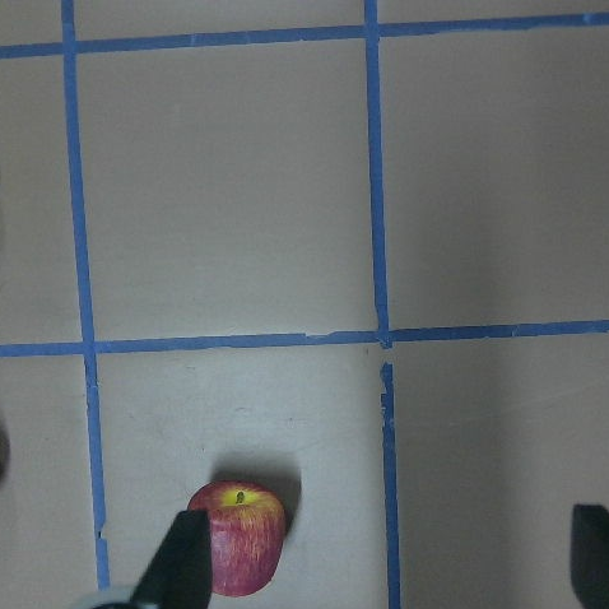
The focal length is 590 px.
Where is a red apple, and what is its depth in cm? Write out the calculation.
Position in the image: (245, 512)
Opposite edges: (228, 480), (259, 588)
Size in the image = √((259 - 228)² + (588 - 480)²) = 112 px
True size ≈ 8.1 cm
Depth = focal length · true size / size in the image = 590 · 8.1 / 112 = 42.7 cm
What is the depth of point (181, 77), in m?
0.464
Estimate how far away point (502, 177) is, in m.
0.462
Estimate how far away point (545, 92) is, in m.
0.457
